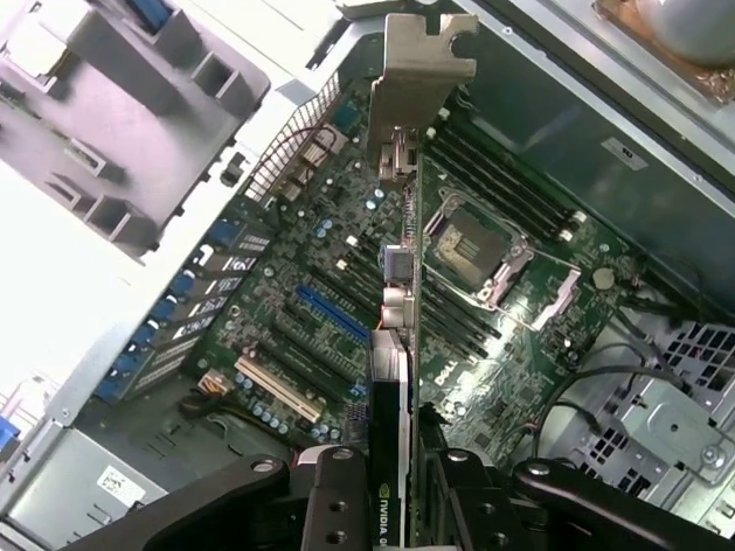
Looking at this photo, what's the depth of the motherboard at (511, 342)?
40.9 cm.
Which is at a greater distance from the camera, the CPU socket or pixel (639, 510)?
The CPU socket.
